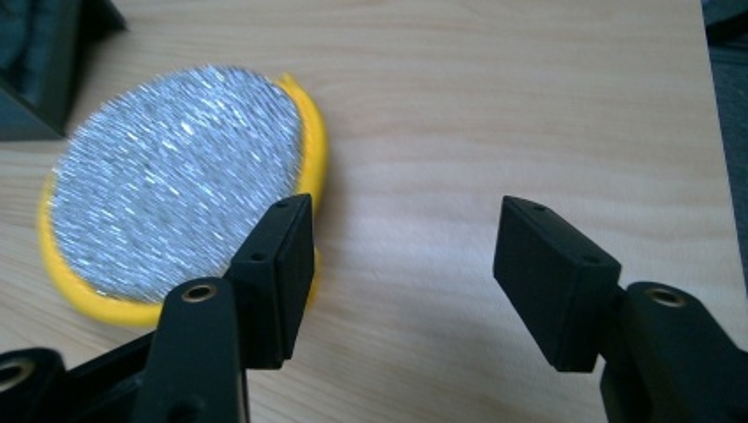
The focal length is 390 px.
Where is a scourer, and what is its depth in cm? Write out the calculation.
Pixel: (201, 147)
Endpoints: (49, 273), (299, 88)
Apparent size = sqrt((299 - 49)^2 + (273 - 88)^2) = 311 px
Physical size ≈ 11.8 cm
Distance = focal length * physical size / apparent size = 390 * 11.8 / 311 = 14.8 cm
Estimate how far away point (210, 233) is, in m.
0.133
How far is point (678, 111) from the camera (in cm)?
16.4
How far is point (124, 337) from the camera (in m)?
0.150
